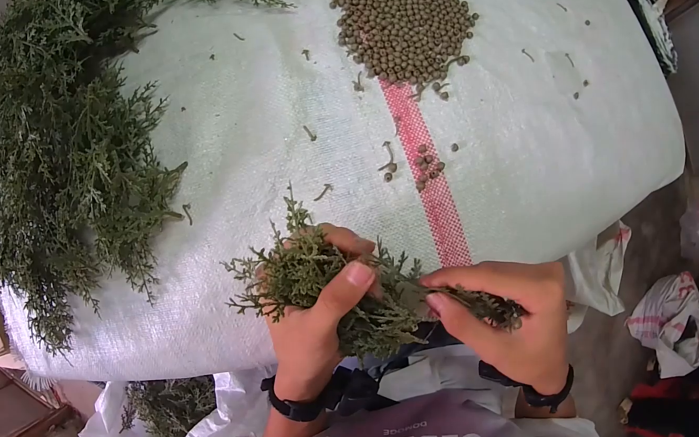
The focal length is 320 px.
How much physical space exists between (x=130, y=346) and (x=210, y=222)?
17.1 centimetres

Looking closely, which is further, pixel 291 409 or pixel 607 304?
pixel 607 304

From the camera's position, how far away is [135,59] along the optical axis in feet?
0.87

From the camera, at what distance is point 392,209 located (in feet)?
0.92

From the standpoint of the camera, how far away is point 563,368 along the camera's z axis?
7.93 inches

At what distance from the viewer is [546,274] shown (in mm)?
182

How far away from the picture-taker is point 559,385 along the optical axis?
210mm

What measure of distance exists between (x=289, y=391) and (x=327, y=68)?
0.940ft

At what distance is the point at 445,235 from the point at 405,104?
0.12 metres

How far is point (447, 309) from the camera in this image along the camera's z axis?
208 mm

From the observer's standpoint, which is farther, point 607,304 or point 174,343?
point 607,304

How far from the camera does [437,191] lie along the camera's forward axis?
0.923 ft

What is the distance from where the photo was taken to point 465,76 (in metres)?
0.28

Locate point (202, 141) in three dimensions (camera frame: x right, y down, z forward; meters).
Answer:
(-0.135, -0.069, 0.269)

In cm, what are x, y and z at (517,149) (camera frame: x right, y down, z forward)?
(16.9, -6.5, 28.6)

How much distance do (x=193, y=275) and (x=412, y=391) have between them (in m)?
0.29

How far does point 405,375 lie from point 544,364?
0.22 m

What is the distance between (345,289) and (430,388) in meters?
0.28

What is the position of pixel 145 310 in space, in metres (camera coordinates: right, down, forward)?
(-0.201, 0.099, 0.267)

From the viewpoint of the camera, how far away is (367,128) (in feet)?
0.92
